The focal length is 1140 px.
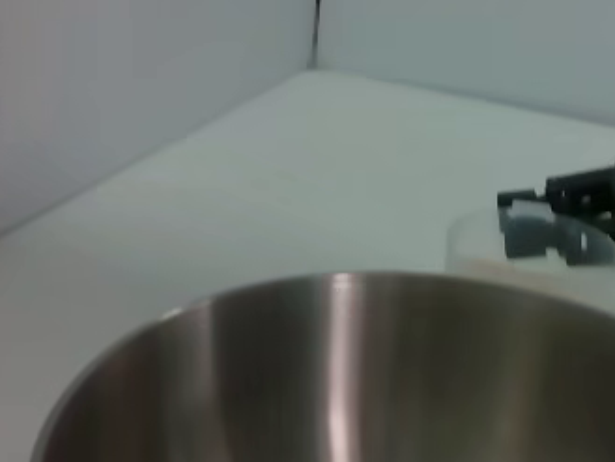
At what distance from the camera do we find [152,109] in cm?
70.9

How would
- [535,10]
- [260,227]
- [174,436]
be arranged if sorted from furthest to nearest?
[535,10], [260,227], [174,436]

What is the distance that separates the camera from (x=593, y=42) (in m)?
0.82

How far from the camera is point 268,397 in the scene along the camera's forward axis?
15.35 inches

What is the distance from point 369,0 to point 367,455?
0.54m

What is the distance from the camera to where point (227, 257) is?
1.972 ft

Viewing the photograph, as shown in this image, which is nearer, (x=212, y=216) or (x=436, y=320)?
(x=436, y=320)

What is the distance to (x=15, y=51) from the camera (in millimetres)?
576

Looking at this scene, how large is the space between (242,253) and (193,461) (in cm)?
24.8

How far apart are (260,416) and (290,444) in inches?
0.66

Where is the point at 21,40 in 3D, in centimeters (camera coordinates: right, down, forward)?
(-14.4, -9.6, 57.8)

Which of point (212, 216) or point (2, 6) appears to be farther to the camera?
point (212, 216)

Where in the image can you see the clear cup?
[533, 242]

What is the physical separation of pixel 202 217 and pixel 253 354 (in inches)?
10.53

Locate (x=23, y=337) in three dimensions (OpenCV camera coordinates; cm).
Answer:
(-12.8, 4.8, 51.6)

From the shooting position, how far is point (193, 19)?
72.7cm

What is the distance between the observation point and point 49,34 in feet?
1.96

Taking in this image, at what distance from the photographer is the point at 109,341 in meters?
0.52
